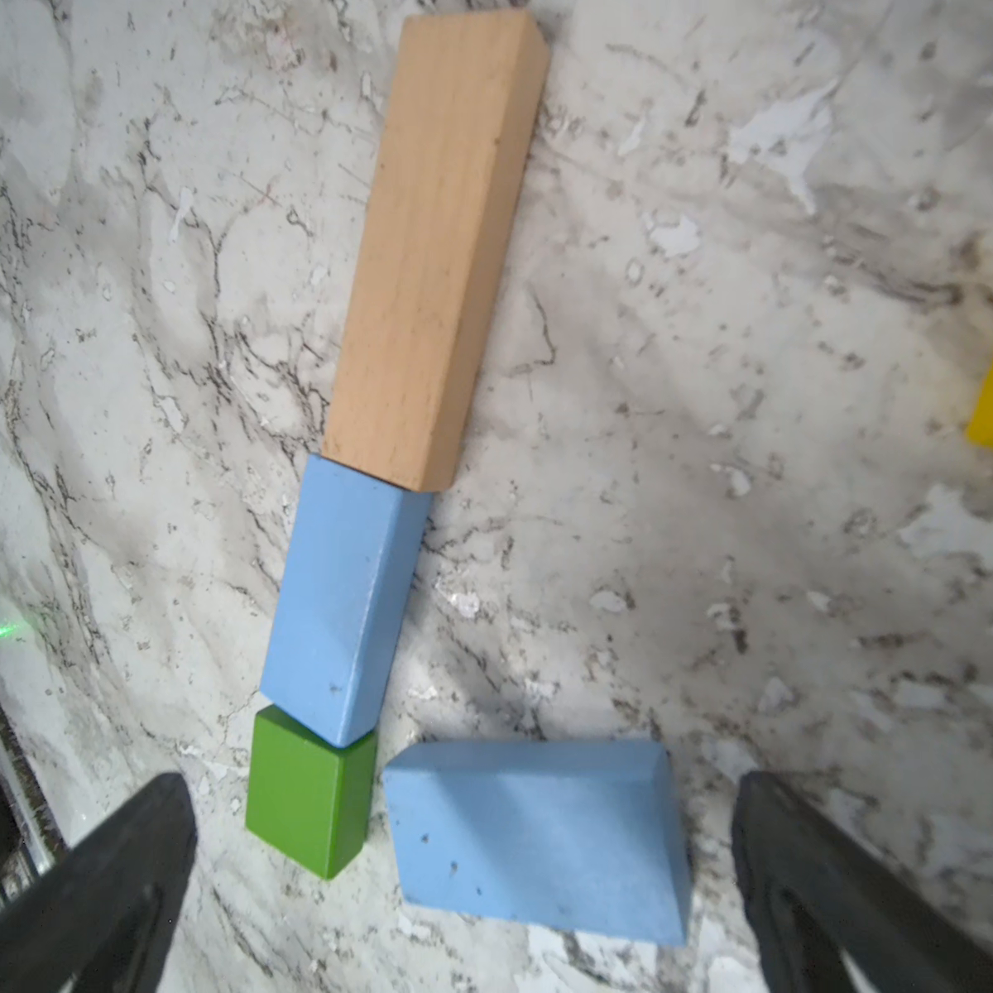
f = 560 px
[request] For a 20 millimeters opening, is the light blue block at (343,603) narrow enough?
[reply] no
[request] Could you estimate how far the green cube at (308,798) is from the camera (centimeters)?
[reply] Approximately 13.7 centimeters.
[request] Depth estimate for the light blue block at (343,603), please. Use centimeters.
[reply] That's 13.0 centimeters.
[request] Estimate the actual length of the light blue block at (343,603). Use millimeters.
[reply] 60 millimeters end to end.
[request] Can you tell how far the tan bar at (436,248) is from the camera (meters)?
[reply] The tan bar at (436,248) sits about 0.116 meters away.
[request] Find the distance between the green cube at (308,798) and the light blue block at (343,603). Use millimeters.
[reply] roughly 48 millimeters
